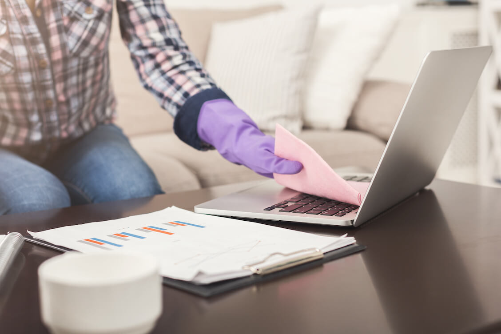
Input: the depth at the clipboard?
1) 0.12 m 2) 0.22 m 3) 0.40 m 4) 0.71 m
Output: 4
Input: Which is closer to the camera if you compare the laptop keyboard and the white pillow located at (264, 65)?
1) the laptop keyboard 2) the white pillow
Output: 1
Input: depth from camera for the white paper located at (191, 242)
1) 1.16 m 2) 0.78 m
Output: 2
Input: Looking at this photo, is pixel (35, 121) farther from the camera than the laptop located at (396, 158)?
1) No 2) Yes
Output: 2
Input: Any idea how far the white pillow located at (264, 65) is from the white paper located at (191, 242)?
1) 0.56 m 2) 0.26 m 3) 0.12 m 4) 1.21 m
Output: 4
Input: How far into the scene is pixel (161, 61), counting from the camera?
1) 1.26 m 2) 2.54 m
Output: 1
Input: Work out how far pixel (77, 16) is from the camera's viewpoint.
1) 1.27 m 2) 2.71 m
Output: 1
